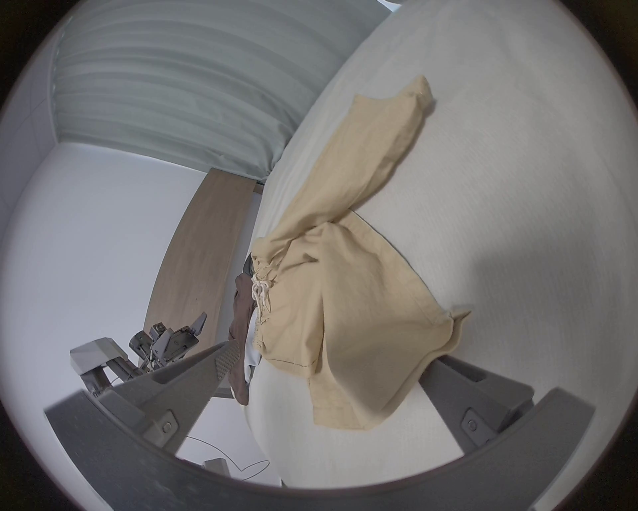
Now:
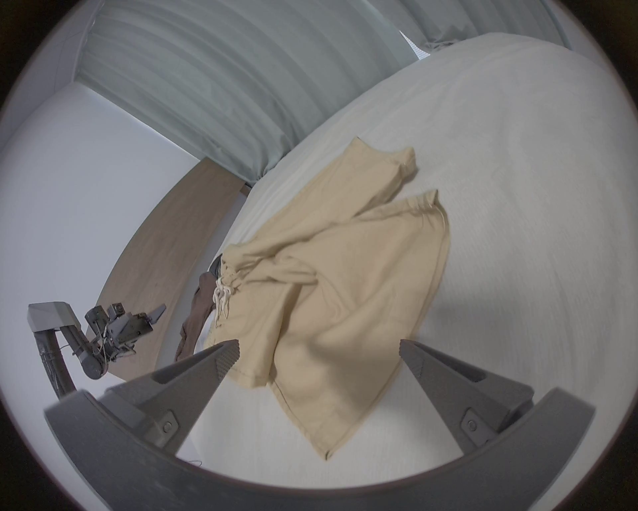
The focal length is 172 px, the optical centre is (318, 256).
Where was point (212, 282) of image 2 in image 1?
[248, 281]
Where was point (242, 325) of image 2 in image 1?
[287, 315]
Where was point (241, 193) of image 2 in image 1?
[255, 192]
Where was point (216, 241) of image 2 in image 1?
[243, 244]
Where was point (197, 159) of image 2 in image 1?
[204, 172]
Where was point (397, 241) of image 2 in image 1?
[440, 176]
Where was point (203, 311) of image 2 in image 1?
[245, 311]
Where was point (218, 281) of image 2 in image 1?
[254, 278]
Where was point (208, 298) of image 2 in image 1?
[247, 298]
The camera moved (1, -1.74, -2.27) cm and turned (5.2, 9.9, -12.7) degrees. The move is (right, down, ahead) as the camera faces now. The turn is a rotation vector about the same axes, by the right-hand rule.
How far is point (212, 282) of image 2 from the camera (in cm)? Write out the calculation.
In image 1: (248, 281)
Lens distortion: too large to triangulate
Depth ≈ 47.0 cm
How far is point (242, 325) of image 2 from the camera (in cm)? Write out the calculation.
In image 1: (287, 315)
Lens distortion: too large to triangulate
Depth ≈ 29.1 cm
